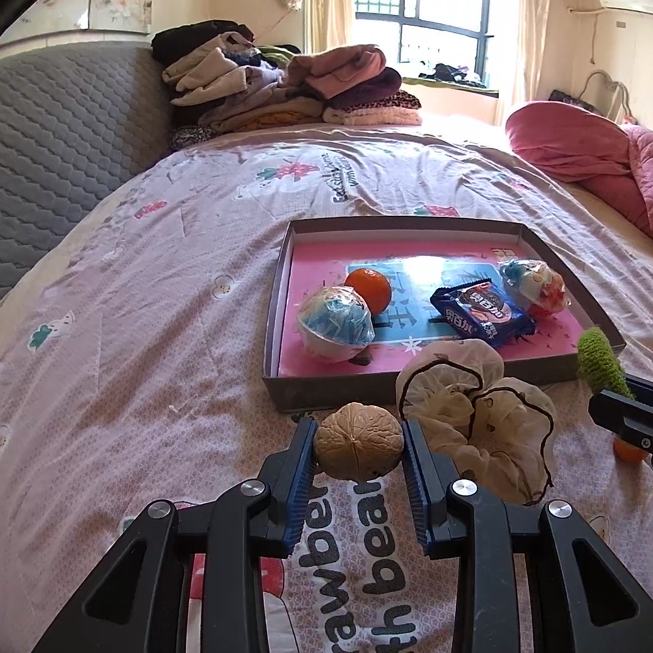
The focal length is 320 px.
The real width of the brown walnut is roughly 3 centimetres.
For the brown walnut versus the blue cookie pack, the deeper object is the blue cookie pack.
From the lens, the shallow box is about 20 centimetres away.
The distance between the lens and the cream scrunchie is 18 centimetres.
